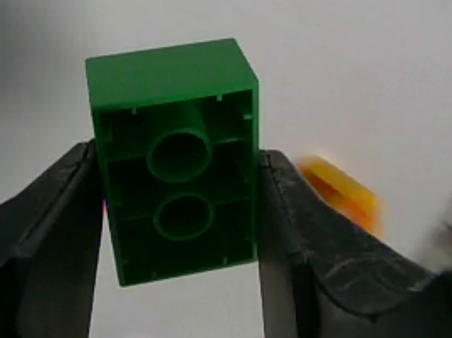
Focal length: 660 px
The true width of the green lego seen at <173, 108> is 3 centimetres.
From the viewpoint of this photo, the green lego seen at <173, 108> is 13 centimetres away.
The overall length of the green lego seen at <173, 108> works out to 5 centimetres.
